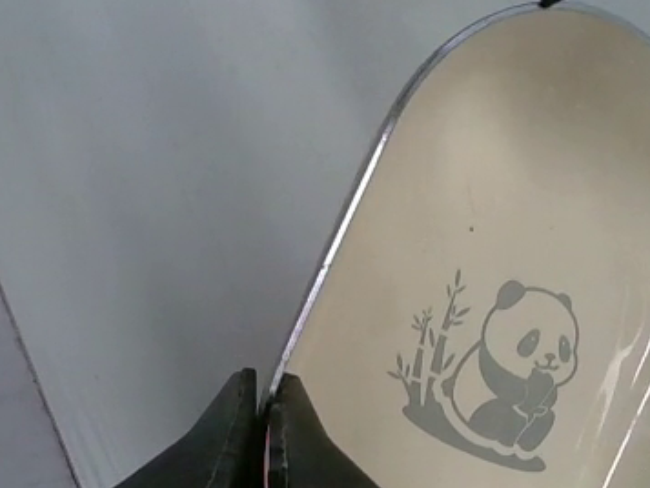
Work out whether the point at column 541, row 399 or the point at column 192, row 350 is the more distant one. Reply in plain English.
The farther one is the point at column 192, row 350.
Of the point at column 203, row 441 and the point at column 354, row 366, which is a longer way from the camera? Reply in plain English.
The point at column 354, row 366 is deeper.
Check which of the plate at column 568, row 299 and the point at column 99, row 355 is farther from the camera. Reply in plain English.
It would be the point at column 99, row 355.
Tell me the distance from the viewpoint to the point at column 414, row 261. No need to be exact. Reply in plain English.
It's 18 cm away.
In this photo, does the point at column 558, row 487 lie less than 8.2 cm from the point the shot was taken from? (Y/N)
N.
